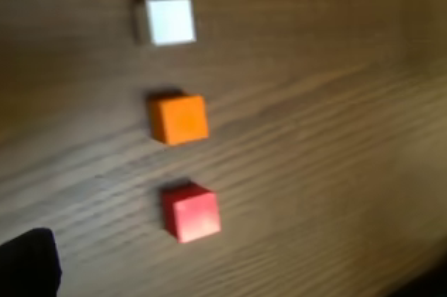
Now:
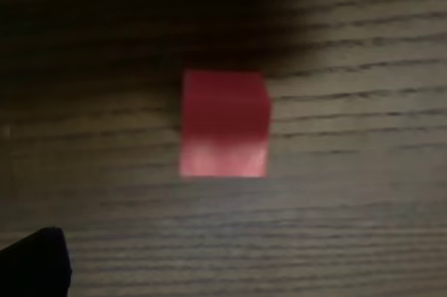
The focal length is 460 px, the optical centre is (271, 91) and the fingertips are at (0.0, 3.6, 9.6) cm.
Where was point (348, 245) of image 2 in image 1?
[265, 263]
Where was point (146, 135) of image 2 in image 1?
[148, 236]
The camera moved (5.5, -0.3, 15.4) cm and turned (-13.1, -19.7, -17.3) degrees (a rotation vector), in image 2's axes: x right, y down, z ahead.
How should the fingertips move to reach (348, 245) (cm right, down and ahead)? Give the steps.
In image 1: (265, 263)
Lens distortion: small
Corrected for the turn = (265, 263) rotated by (13.1, 19.7, 17.3) degrees = (387, 170)
Parallax in y = 170 − 245 = -75 px
Pixels from centre = 170 − 91 = 79 px
Depth = (focal length × move down − pixels from centre × move ahead) ÷ parallax = (460 × (-0.3) − 79 × 15.4) ÷ (-75) = (-138 − 1216.6) ÷ (-75) = -1354.6 ÷ (-75) = 18.1 cm
Right of the camera = (x − centre x) × depth ÷ focal length = (348 − 271) × 18.1 ÷ 460 = 3.0 cm
Down from the camera = (y − centre y) × depth ÷ focal length = (245 − 91) × 18.1 ÷ 460 = 6.1 cm
From the fingertips = (right, down, depth) − fingertips = (3.0, 6.1, 18.1) − (0.0, 3.6, 9.6) = (3.0, 2.5, 8.5) cm
Is that point where the fingertips would close? no
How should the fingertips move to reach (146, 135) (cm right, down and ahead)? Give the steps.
In image 1: (148, 236)
Lens distortion: small
Corrected for the turn = (148, 236) rotated by (13.1, 19.7, 17.3) degrees = (290, 107)
Parallax in x = 290 − 146 = 144 px
Pixels from centre = 290 − 271 = 19 px
Depth = (focal length × move right − pixels from centre × move ahead) ÷ parallax = (460 × 5.5 − 19 × 15.4) ÷ 144 = (2530 − 292.6) ÷ 144 = 2237.4 ÷ 144 = 15.5 cm
Right of the camera = (x − centre x) × depth ÷ focal length = (146 − 271) × 15.5 ÷ 460 = -4.2 cm
Down from the camera = (y − centre y) × depth ÷ focal length = (135 − 91) × 15.5 ÷ 460 = 1.5 cm
From the fingertips = (right, down, depth) − fingertips = (-4.2, 1.5, 15.5) − (0.0, 3.6, 9.6) = (-4.2, -2.1, 5.9) cm
Is that point where the fingertips would close? no
